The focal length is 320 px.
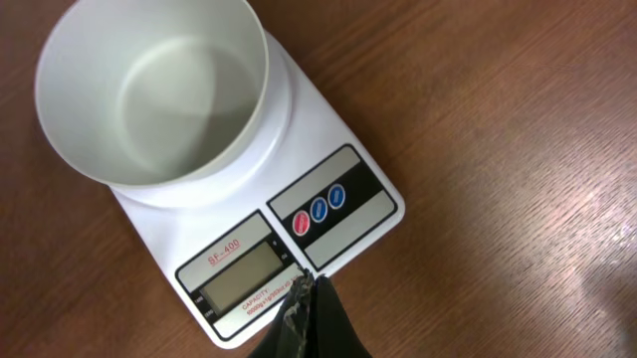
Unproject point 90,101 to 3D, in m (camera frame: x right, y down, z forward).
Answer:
(-0.132, -0.045, 0.185)

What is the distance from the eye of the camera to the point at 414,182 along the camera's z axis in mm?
230

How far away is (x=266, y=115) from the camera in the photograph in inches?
7.98

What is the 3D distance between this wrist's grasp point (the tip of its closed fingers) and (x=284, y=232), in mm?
117

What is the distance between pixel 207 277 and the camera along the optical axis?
20.6 centimetres

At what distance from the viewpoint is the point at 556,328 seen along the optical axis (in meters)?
0.21

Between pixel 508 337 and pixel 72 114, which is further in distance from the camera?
pixel 508 337

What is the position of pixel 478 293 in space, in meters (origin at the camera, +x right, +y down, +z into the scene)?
(0.106, 0.076, 0.214)

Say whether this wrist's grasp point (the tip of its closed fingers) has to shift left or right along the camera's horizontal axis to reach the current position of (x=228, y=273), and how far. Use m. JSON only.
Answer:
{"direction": "left", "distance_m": 0.057}

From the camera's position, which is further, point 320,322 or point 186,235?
point 186,235

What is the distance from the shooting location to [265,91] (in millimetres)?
156

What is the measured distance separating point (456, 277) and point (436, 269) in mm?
14

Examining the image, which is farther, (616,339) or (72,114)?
(616,339)

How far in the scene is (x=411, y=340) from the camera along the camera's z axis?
211 mm

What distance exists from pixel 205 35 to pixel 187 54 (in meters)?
0.02

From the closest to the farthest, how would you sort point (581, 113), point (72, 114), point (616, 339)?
point (72, 114) → point (616, 339) → point (581, 113)

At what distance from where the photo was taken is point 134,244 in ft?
0.76

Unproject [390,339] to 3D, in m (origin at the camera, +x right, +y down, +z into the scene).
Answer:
(0.047, 0.105, 0.212)

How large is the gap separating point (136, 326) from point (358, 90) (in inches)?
9.10

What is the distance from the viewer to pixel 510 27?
248 millimetres

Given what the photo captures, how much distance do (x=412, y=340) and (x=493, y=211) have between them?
104 millimetres

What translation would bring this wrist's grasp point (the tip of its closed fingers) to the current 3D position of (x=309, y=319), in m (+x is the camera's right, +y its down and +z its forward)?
(-0.001, -0.004, -0.028)

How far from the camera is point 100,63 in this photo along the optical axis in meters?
0.19

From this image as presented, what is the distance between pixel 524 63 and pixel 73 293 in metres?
0.37

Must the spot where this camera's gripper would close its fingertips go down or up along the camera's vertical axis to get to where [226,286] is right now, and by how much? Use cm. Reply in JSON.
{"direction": "down", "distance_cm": 3.5}

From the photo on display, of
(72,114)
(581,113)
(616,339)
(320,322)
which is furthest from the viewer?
(581,113)

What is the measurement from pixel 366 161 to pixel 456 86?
0.315 ft
